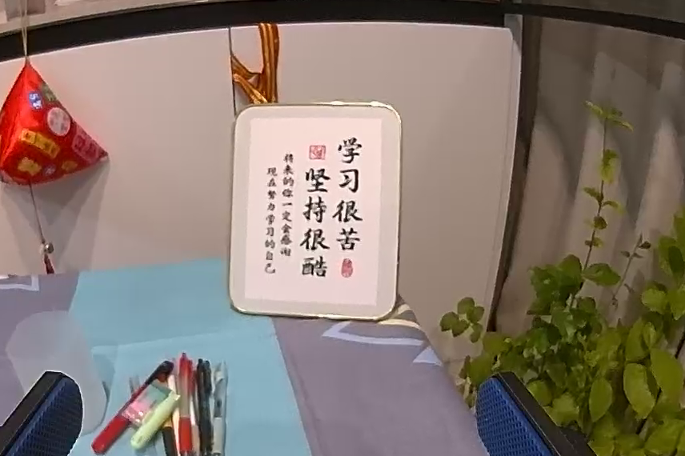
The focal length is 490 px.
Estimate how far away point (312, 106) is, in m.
0.554
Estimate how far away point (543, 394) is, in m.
0.588
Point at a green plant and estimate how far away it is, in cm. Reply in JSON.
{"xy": [606, 375], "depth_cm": 57.7}
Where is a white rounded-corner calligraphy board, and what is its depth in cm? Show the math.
Pixel: (314, 170)
Endpoints: (312, 316), (318, 104)
Span in the image = sqrt((318 - 312)^2 + (316 - 104)^2) = 212 px
Physical span: about 24.3 cm
Distance = focal length * physical span / span in the image = 490 * 24.3 / 212 = 56.2 cm
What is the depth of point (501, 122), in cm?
87.9
